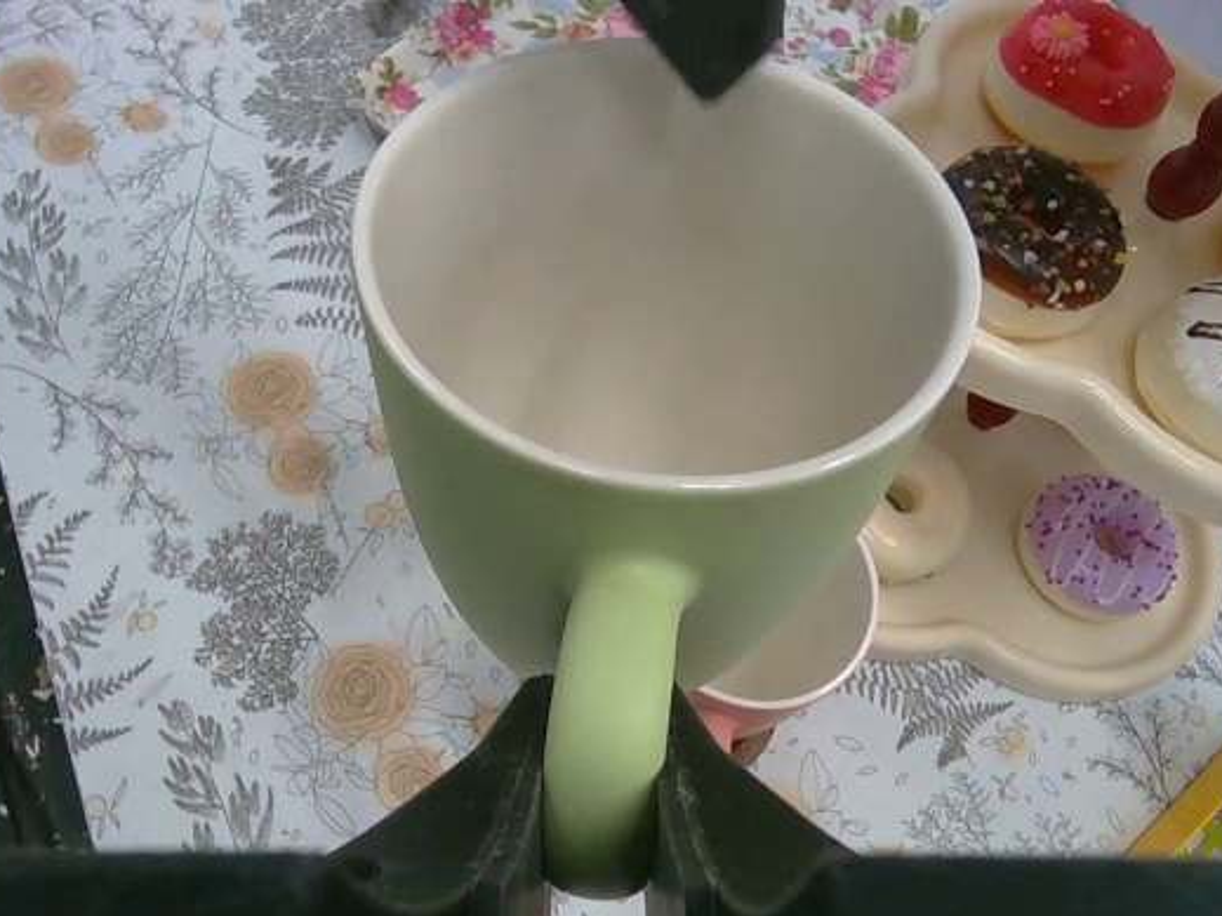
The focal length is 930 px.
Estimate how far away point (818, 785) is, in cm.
38.2
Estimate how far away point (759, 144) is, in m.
0.143
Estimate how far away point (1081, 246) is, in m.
0.288
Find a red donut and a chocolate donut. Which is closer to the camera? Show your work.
Red donut: at (1070, 60), depth ≈ 32.6 cm
Chocolate donut: at (1046, 224), depth ≈ 29.2 cm
Compare the depths: 29.2 < 32.6
Closer: chocolate donut
